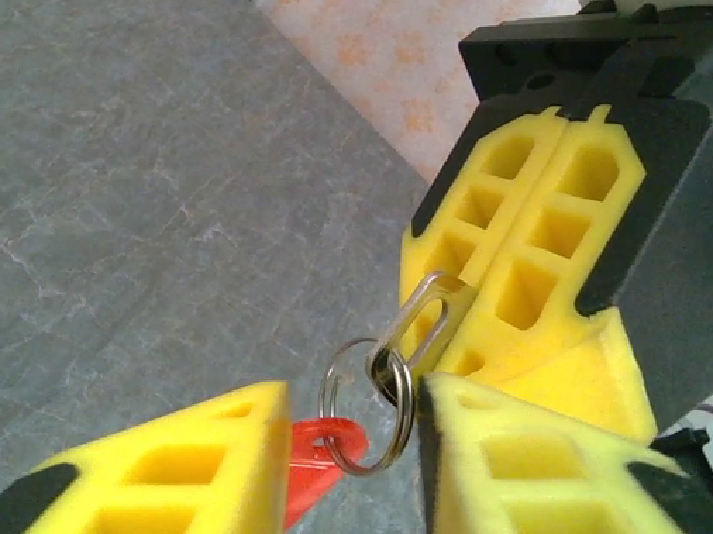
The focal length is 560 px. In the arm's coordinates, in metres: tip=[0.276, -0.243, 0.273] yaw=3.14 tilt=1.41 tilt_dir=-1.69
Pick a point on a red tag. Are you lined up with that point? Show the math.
Red tag: pixel (316, 471)
Spot straight below the gripper: (358, 402)
Gap right in the image ≈ 0.003 m
Gap up in the image ≈ -0.004 m
Image right, in the arm's axes = (cos(yaw), sin(yaw)) = (cos(3.14), sin(3.14)) = (-1.000, 0.002)
Image up, in the arm's axes = (-sin(yaw), cos(yaw)) = (-0.002, -1.000)
Move = gap right · image right + gap up · image up = 0.003 · (-1.000, 0.002) + (-0.004) · (-0.002, -1.000) = (-0.003, 0.004) m
New position = tip + move = (0.276, -0.243) + (-0.003, 0.004) = (0.273, -0.239) m
Length of the move = √((-0.003)² + 0.004²) = 0.005 m
Lined up (within 0.02 m)? 0.005 < 0.02, so yes
